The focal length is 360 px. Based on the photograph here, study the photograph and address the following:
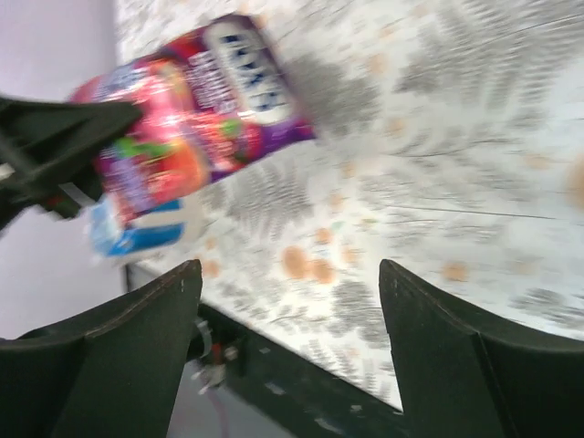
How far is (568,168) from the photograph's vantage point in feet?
0.757

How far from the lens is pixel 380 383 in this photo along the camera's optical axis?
1.176ft

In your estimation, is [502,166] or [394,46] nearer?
[502,166]

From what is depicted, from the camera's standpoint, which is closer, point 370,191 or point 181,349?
point 181,349

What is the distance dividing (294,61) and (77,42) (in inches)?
19.89

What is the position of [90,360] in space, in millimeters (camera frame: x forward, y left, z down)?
(69, 39, 27)

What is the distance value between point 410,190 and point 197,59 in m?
0.198

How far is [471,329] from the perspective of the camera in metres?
0.077

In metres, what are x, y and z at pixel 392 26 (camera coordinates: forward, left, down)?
(0.298, -0.084, -0.165)

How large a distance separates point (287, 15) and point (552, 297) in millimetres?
352

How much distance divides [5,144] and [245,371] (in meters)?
0.420

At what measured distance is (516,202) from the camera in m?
0.254

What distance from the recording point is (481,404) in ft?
0.226

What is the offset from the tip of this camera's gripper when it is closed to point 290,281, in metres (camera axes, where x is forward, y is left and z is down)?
(0.279, 0.001, 0.051)

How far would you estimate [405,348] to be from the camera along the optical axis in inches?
4.54

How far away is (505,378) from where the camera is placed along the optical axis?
0.201ft

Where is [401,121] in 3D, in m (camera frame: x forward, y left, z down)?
(0.305, -0.093, -0.086)

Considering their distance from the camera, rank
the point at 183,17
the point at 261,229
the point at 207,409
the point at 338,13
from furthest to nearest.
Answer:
1. the point at 207,409
2. the point at 183,17
3. the point at 261,229
4. the point at 338,13

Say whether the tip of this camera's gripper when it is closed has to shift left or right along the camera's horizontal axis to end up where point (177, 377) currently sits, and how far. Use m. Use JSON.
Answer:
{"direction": "left", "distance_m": 0.037}

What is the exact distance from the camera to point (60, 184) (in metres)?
0.234

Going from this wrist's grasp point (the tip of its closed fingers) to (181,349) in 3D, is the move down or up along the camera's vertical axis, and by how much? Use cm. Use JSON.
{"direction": "down", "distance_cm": 2.5}

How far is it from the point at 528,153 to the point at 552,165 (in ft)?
0.054

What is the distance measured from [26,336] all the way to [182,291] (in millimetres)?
53

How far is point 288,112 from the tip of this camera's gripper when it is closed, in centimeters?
13.8

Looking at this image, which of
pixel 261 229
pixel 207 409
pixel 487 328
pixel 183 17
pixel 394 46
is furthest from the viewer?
pixel 207 409

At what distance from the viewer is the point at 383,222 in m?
0.331
